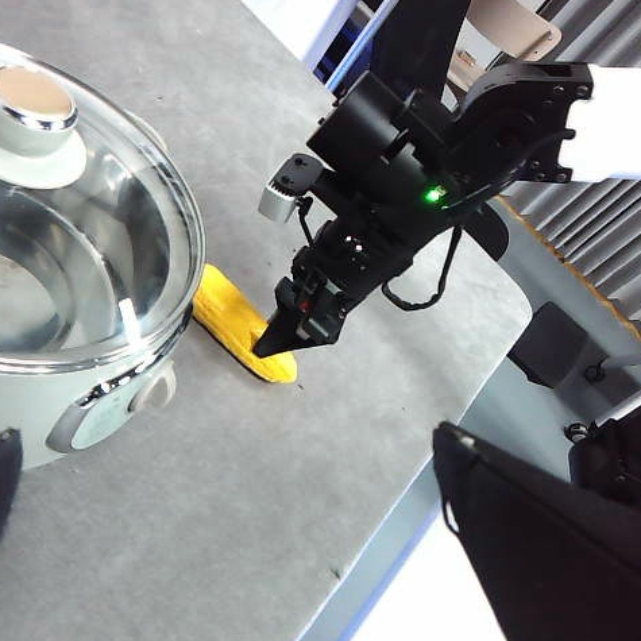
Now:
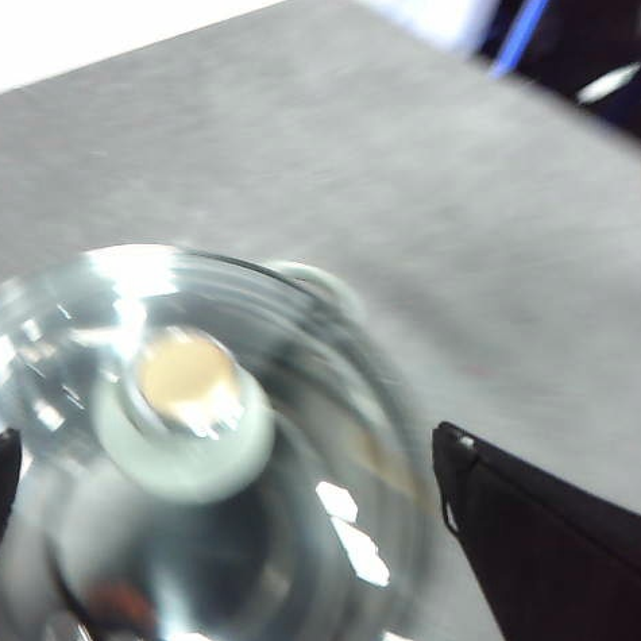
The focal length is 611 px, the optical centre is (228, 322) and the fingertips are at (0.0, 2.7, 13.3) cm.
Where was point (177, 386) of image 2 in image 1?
[23, 96]
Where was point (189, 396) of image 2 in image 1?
[30, 108]
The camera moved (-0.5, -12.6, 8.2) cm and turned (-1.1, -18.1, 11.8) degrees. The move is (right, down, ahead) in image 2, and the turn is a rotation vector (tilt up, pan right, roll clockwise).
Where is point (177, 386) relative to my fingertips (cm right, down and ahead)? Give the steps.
Same point in image 1: (23, 96)
Lens distortion: small
Without the rotation = (23, 96) rotated by (1.1, 18.1, -11.8) degrees = (181, 122)
Parallax in y = 122 - 386 = -264 px
Pixels from centre = 122 - 322 = -200 px
Depth = (focal length * move down - pixels from centre * move ahead) / parallax = (611 * (-12.6) - (-200) * 8.2) / (-264) = (-7698.6 - (-1640)) / (-264) = -6058.6 / (-264) = 22.9 cm
Right of the camera = (x - centre x) * depth / focal length = (177 - 228) * 22.9 / 611 = -1.9 cm
Down from the camera = (y - centre y) * depth / focal length = (386 - 322) * 22.9 / 611 = 2.4 cm
Offset = (right, down, depth) - fingertips = (-1.9, 2.4, 22.9) - (0.0, 2.7, 13.3) = (-1.9, -0.3, 9.6) cm
Between the fingers? no
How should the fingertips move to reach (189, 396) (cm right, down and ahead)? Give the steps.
Same point in image 1: (30, 108)
Lens distortion: small
Without the rotation = (30, 108) rotated by (1.1, 18.1, -11.8) degrees = (190, 131)
Parallax in y = 131 - 396 = -265 px
Pixels from centre = 131 - 322 = -191 px
Depth = (focal length * move down - pixels from centre * move ahead) / parallax = (611 * (-12.6) - (-191) * 8.2) / (-265) = (-7698.6 - (-1566.2)) / (-265) = -6132.4 / (-265) = 23.1 cm
Right of the camera = (x - centre x) * depth / focal length = (189 - 228) * 23.1 / 611 = -1.5 cm
Down from the camera = (y - centre y) * depth / focal length = (396 - 322) * 23.1 / 611 = 2.8 cm
Offset = (right, down, depth) - fingertips = (-1.5, 2.8, 23.1) - (0.0, 2.7, 13.3) = (-1.5, 0.1, 9.8) cm
Between the fingers? no
